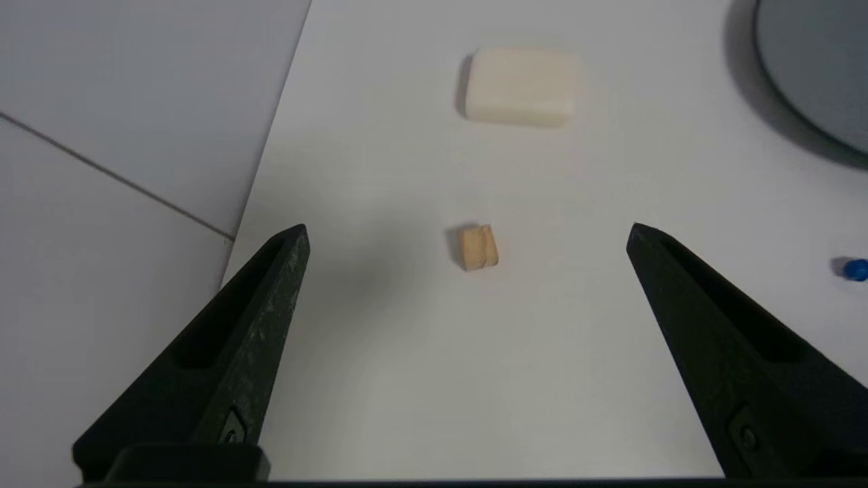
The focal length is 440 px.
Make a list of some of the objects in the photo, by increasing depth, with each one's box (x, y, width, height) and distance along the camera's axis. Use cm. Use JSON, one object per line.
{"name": "small blue object", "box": [842, 259, 26, 23], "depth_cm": 29.1}
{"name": "small wooden block", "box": [458, 225, 40, 46], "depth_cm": 31.2}
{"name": "gray round plate", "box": [754, 0, 114, 154], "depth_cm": 33.8}
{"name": "white rectangular block", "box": [465, 48, 111, 79], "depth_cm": 34.4}

